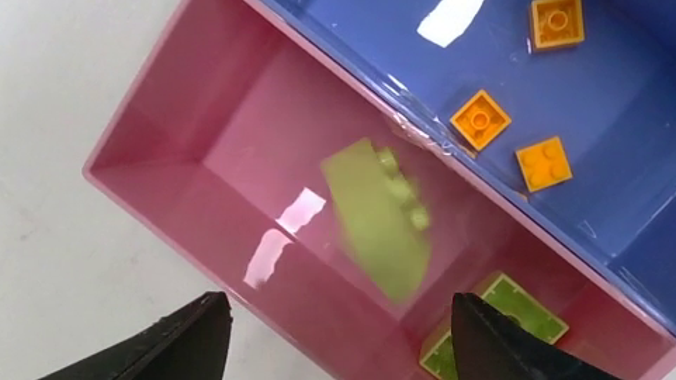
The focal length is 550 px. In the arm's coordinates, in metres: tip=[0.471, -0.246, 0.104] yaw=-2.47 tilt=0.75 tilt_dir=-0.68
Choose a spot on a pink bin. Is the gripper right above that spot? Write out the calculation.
Pink bin: pixel (218, 138)
Going straight down, the gripper lands at: (382, 253)
Error right in the image ≈ -0.068 m
Error up in the image ≈ 0.048 m
Image right, in the arm's axes = (cos(yaw), sin(yaw)) = (cos(-2.47), sin(-2.47)) = (-0.783, -0.622)
Image up, in the arm's axes = (-sin(yaw), cos(yaw)) = (0.622, -0.783)
Move = error right · image right + error up · image up = -0.068 · (-0.783, -0.622) + 0.048 · (0.622, -0.783) = (0.083, 0.005) m
Target = tip + move = (0.471, -0.246) + (0.083, 0.005) = (0.554, -0.241) m
Distance to move = √(0.083² + 0.005²) = 0.083 m
Lined up (within 0.02 m)? 0.083 ≥ 0.02, so no
